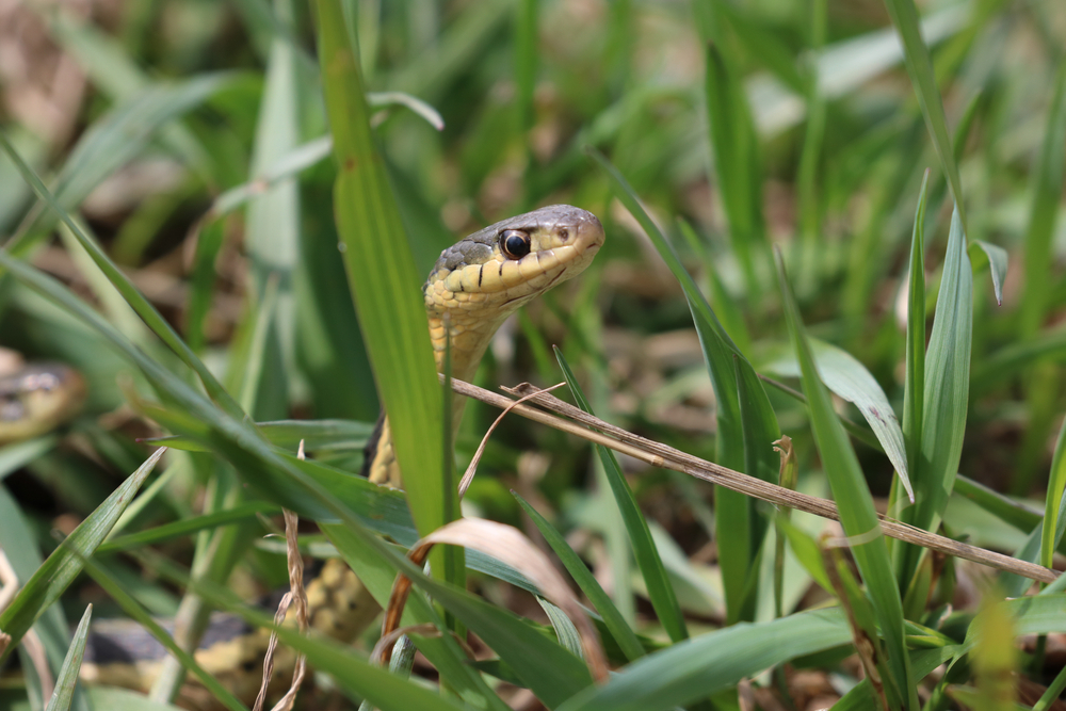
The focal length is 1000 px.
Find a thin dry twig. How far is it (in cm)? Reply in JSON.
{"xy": [485, 440], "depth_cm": 11.7}
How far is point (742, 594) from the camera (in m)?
0.133
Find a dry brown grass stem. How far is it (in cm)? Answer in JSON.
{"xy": [725, 478], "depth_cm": 12.1}
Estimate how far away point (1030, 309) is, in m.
0.181
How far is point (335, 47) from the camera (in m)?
0.094
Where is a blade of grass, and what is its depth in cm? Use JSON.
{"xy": [727, 416], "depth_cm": 12.7}
